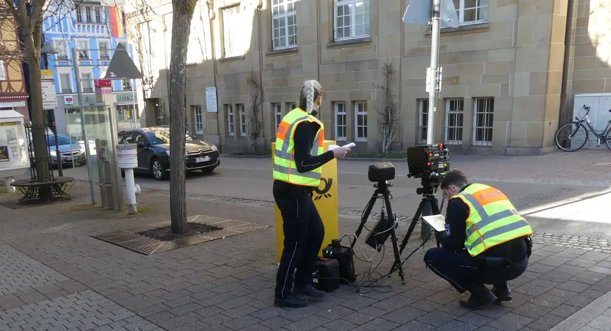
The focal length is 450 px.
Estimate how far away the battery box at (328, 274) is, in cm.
421.9
